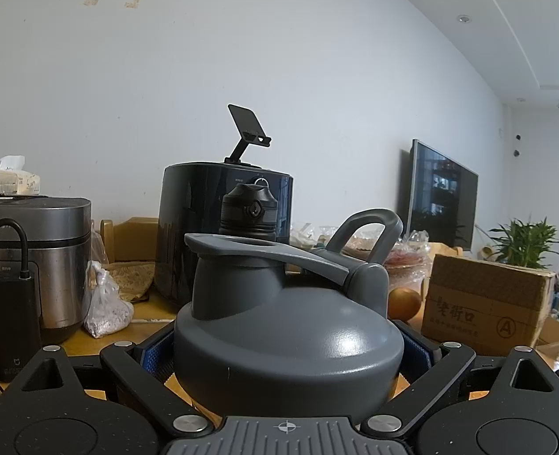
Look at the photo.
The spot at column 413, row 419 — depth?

The depth is 5.8 cm.

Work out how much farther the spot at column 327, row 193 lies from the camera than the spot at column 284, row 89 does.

18.0 cm, approximately.

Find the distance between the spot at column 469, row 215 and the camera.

About 205.2 cm from the camera.

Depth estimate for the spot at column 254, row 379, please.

It's roughly 8.3 cm from the lens.

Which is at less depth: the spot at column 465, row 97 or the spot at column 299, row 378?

the spot at column 299, row 378

